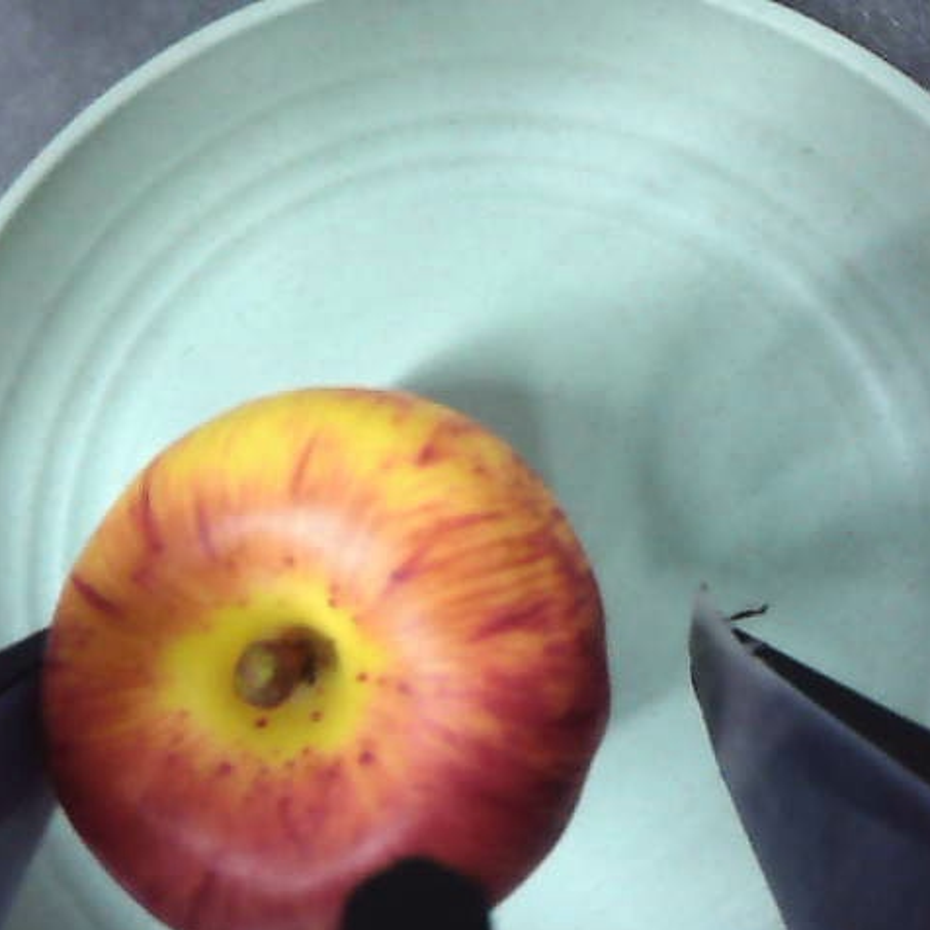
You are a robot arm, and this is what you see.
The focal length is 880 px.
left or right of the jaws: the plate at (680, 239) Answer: Should be right.
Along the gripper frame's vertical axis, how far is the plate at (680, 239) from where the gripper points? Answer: You'd move 55 millimeters up.
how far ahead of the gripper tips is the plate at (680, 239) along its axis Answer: Roughly 33 millimeters ahead of the tips.
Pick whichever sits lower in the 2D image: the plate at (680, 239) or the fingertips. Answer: In the 2D image, the fingertips appear lower than the plate at (680, 239).
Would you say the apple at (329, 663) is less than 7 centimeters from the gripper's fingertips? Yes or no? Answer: yes
